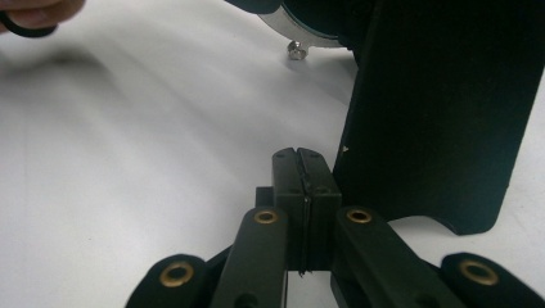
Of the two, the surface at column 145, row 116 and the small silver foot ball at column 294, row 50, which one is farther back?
small silver foot ball at column 294, row 50

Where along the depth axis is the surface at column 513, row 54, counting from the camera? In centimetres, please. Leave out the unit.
9.1

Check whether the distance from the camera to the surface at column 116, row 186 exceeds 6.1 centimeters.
yes

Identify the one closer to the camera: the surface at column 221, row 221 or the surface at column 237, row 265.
surface at column 237, row 265

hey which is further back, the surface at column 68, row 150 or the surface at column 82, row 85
surface at column 82, row 85

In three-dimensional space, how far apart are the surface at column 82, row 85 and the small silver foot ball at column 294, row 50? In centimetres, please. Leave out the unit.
12.7

